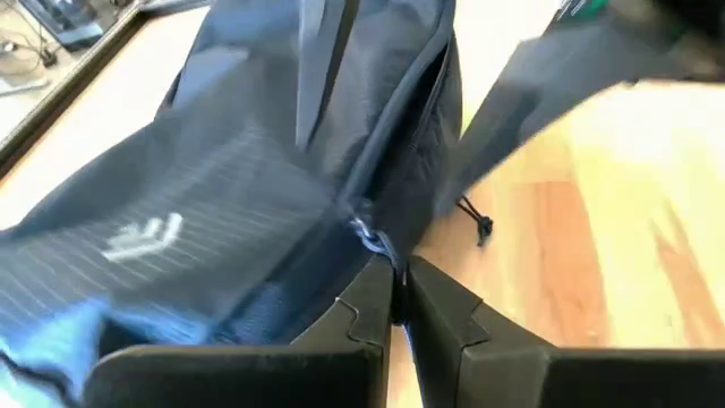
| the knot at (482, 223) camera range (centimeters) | 22.9 |
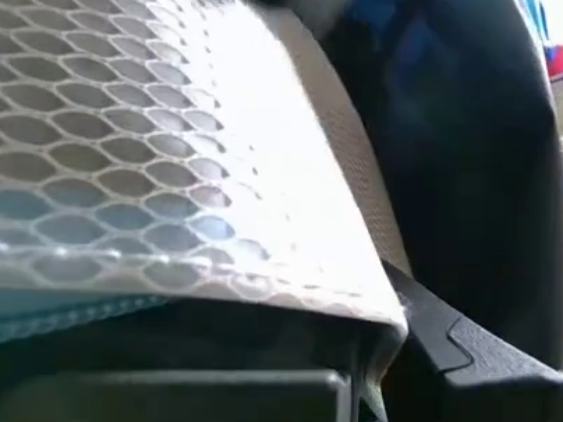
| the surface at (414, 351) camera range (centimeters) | 6.7 |
